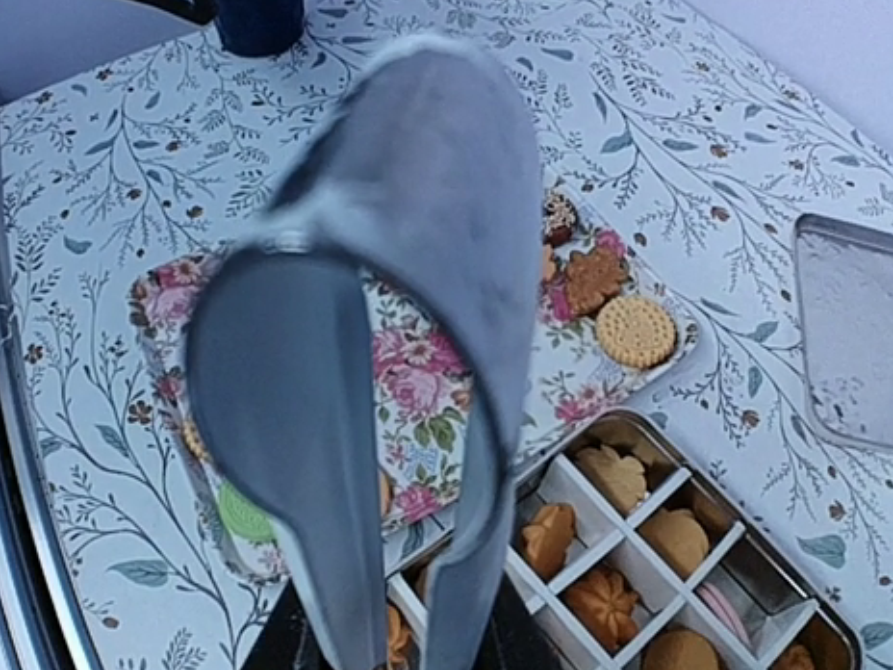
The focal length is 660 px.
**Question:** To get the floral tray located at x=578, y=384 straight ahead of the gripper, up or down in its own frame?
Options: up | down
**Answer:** down

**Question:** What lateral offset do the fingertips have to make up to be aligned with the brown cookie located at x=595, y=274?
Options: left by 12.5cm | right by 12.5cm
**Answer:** right by 12.5cm

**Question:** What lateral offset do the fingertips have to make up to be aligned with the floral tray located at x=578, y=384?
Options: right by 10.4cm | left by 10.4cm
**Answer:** right by 10.4cm

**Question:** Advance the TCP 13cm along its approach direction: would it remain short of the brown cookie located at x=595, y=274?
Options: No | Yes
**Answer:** Yes

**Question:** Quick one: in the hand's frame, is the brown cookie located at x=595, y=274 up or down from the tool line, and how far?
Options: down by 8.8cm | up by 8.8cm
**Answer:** down by 8.8cm

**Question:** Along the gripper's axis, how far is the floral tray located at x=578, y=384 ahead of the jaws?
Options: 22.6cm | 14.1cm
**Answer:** 22.6cm

